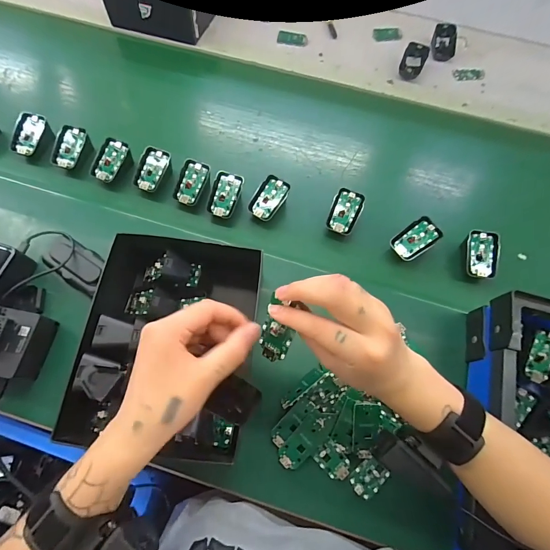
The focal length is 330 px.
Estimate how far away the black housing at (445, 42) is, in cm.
70.5
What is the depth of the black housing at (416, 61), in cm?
66.7
